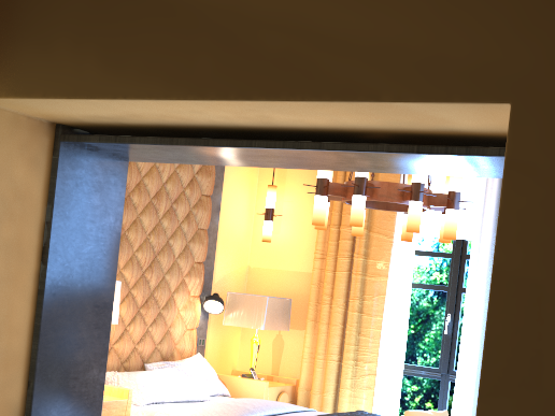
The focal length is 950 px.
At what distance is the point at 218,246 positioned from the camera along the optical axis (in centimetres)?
873

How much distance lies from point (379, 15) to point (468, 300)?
4.89 meters

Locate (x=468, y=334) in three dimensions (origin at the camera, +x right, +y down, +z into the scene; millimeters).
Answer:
(1632, 1081, 8046)

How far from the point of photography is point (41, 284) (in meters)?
4.88

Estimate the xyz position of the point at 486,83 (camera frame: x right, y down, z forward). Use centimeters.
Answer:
(73, -43, 336)

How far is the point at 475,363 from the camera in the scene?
7.90m

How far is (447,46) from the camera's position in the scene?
345 centimetres

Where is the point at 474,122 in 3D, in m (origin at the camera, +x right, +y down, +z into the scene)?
(0.76, -0.33, 3.69)

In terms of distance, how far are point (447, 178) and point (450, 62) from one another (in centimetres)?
337

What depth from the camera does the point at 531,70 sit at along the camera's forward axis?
3295 millimetres

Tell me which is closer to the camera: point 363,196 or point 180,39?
point 180,39

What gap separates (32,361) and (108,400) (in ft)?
5.02

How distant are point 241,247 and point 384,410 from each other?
6.81 feet

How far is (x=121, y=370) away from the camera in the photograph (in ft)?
24.3

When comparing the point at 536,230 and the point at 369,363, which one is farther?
the point at 369,363

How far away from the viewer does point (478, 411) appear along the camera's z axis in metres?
3.21

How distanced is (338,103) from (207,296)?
16.6ft

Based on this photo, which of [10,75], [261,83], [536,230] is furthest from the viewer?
[10,75]

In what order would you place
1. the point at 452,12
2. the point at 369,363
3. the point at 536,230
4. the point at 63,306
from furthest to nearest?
the point at 369,363 > the point at 63,306 > the point at 452,12 > the point at 536,230

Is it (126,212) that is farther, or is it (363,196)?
(126,212)

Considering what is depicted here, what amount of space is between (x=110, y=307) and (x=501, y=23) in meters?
2.89

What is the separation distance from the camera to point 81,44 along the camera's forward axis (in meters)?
4.23

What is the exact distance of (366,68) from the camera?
11.8ft
